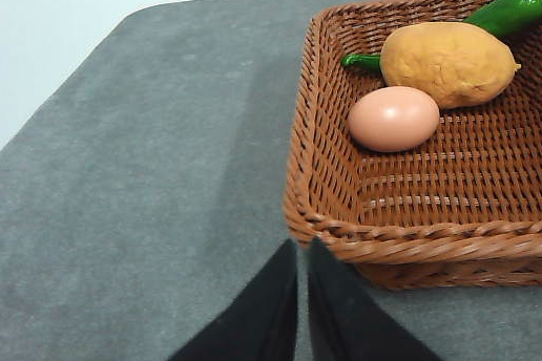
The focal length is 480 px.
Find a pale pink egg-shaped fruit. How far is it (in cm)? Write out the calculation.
Location: (395, 118)
Edges: (348, 125), (440, 112)
Apparent size = sqrt((440 - 348)**2 + (125 - 112)**2) = 93 px
Actual size ~ 6.0 cm
Depth = focal length * actual size / apparent size = 480 * 6.0 / 93 = 31.0 cm
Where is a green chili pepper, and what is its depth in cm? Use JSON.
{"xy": [511, 8], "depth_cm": 36.3}
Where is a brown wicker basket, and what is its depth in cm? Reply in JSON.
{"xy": [327, 202], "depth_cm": 24.9}
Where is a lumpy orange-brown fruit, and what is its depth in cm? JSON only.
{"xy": [447, 62], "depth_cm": 32.1}
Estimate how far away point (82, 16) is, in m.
0.737
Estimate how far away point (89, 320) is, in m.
0.256
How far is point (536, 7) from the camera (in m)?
0.355
